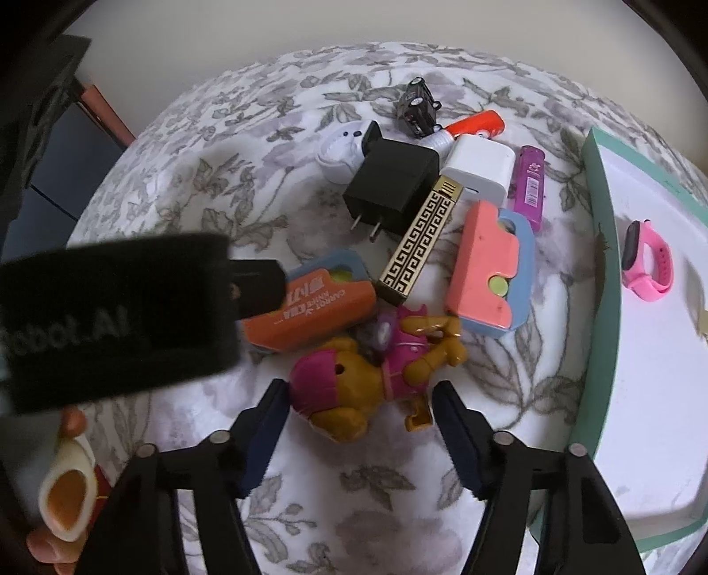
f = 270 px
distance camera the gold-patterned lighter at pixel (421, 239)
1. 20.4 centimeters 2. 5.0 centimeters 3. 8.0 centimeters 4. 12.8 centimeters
4.

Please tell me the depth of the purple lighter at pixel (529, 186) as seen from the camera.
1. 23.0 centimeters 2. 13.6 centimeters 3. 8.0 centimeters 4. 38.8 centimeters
2.

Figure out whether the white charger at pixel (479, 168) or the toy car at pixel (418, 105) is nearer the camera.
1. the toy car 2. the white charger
2.

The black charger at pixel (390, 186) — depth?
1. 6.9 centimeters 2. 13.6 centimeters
2.

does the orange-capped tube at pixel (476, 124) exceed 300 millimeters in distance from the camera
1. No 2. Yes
1.

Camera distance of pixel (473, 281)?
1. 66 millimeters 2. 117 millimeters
2.

